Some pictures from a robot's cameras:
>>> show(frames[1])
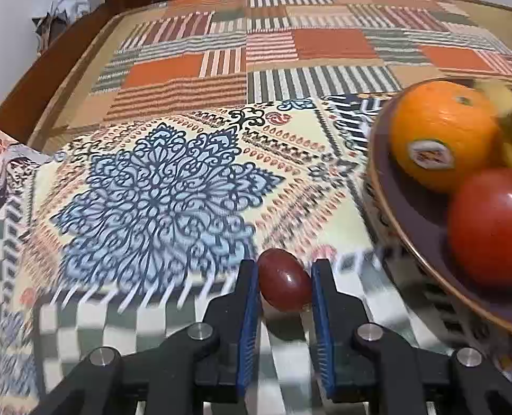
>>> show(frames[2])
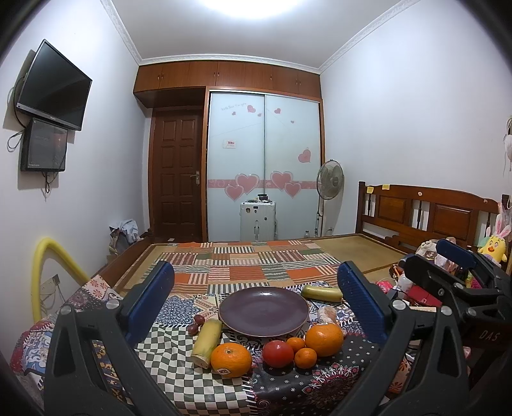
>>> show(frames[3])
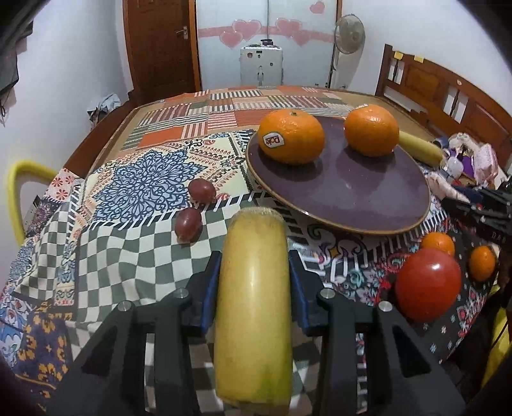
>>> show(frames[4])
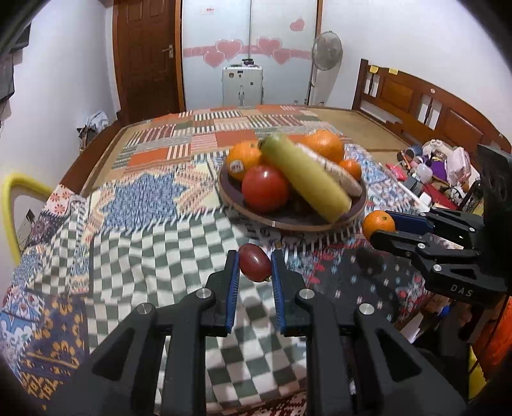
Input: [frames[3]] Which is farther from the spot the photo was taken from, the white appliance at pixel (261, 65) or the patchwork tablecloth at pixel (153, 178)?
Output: the white appliance
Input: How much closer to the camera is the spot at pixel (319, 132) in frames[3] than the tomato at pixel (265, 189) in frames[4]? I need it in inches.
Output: 1.2 in
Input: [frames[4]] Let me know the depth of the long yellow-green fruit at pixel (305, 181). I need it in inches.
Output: 7.1 in
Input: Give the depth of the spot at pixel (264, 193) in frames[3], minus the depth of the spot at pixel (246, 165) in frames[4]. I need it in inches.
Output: -1.9 in
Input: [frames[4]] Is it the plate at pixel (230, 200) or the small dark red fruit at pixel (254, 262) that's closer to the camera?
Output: the small dark red fruit
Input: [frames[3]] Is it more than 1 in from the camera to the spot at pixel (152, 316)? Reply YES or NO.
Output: YES
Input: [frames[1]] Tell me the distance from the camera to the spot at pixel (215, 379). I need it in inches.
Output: 2.7 in
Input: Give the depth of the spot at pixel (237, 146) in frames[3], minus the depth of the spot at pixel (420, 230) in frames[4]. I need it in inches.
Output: 3.6 in
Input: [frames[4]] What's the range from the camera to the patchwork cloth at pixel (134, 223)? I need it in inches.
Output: 8.4 in
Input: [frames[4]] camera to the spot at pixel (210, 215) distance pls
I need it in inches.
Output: 8.9 in
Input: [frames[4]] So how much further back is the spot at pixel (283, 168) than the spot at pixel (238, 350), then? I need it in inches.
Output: 2.9 in
